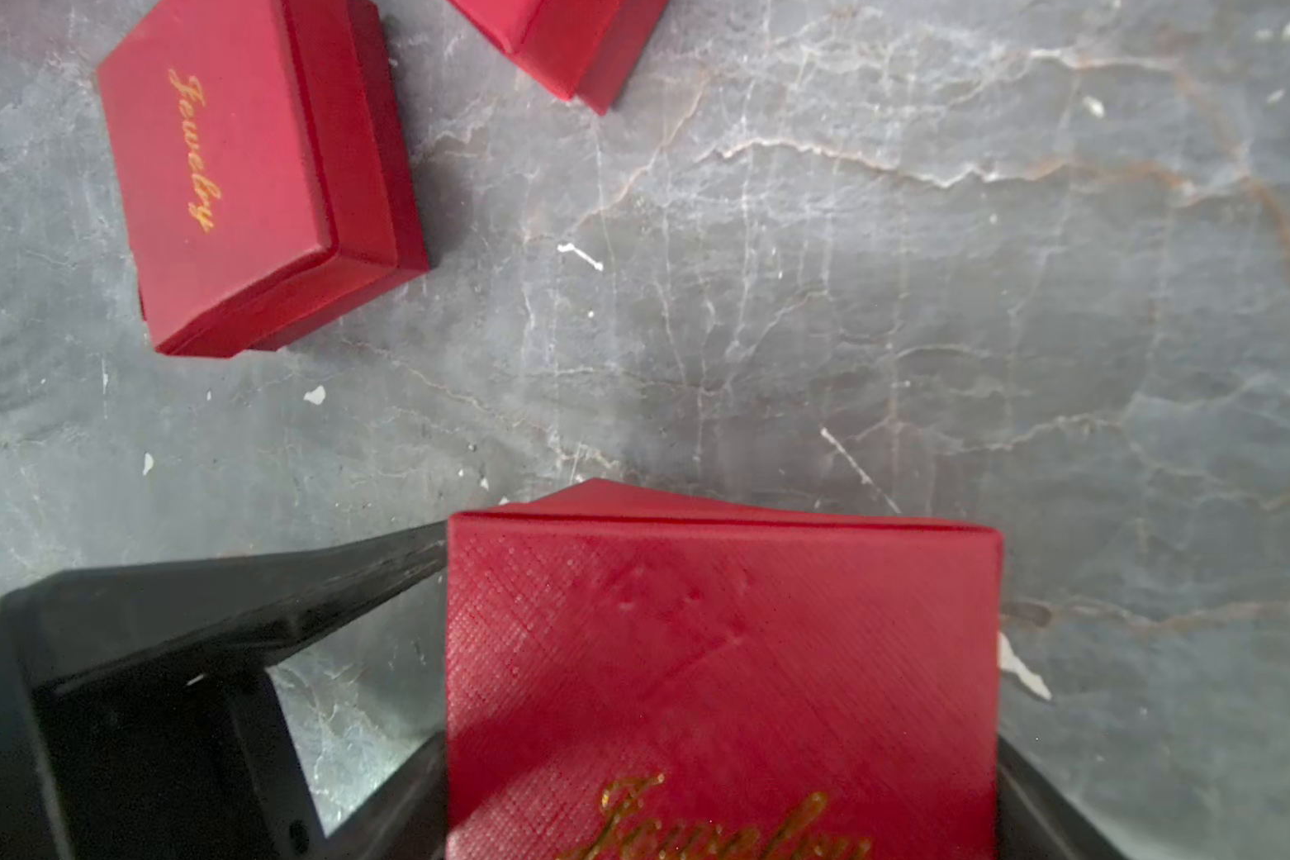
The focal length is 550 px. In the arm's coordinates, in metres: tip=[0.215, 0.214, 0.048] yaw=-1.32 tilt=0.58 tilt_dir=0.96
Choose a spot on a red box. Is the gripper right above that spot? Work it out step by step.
Red box: pixel (722, 693)
Going straight down, the gripper lands at: (712, 754)
Gap right in the image ≈ 0.008 m
Gap up in the image ≈ 0.018 m
Image right, in the arm's axes = (cos(yaw), sin(yaw)) = (cos(-1.32), sin(-1.32)) = (0.248, -0.969)
Image up, in the arm's axes = (-sin(yaw), cos(yaw)) = (0.969, 0.248)
Move = gap right · image right + gap up · image up = 0.008 · (0.248, -0.969) + 0.018 · (0.969, 0.248) = (0.019, -0.003) m
Goal = tip + move = (0.215, 0.214) + (0.019, -0.003) = (0.234, 0.211) m
Distance to move = √(0.019² + (-0.003)²) = 0.019 m
Lined up (within 0.02 m)? 0.019 < 0.02, so yes
